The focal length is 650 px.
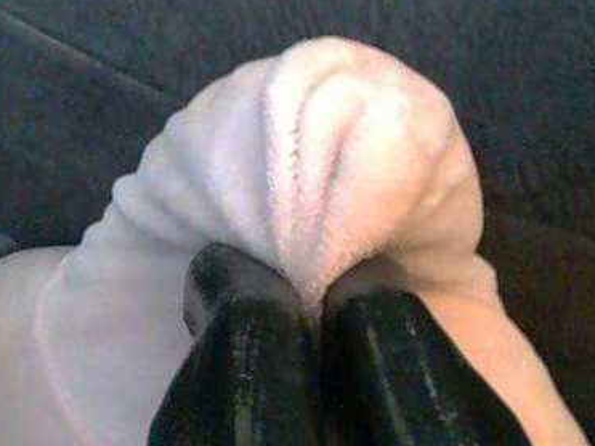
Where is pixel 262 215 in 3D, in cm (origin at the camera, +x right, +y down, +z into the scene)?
(-0.5, -0.1, 8.7)

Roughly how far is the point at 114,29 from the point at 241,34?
0.036 metres

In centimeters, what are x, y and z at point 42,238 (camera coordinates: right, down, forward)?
(-10.0, 0.6, 24.2)

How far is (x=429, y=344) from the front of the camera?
0.070 metres

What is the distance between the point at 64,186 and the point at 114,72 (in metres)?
0.056

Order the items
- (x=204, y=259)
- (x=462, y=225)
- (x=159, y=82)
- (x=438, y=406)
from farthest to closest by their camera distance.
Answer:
(x=159, y=82) → (x=462, y=225) → (x=204, y=259) → (x=438, y=406)

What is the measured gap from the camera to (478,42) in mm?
124

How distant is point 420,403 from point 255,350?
0.017 m

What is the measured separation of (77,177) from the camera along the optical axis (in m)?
0.193

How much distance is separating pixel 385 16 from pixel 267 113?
51 mm

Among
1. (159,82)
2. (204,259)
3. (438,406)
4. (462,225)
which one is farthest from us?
(159,82)

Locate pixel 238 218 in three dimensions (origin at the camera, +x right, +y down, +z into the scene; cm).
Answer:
(-0.8, -0.1, 9.0)

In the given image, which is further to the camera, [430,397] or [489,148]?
[489,148]

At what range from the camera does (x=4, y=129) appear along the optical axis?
193 mm

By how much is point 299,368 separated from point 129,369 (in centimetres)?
6.6

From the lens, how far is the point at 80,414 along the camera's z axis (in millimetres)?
125

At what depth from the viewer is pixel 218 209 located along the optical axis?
0.094m

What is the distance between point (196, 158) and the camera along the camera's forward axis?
0.331 ft

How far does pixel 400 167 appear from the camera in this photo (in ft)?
0.293

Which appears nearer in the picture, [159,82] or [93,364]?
[93,364]

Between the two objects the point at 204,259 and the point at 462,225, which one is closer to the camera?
the point at 204,259

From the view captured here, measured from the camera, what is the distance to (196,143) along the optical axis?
0.102 m

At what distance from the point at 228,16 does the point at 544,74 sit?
2.59 inches
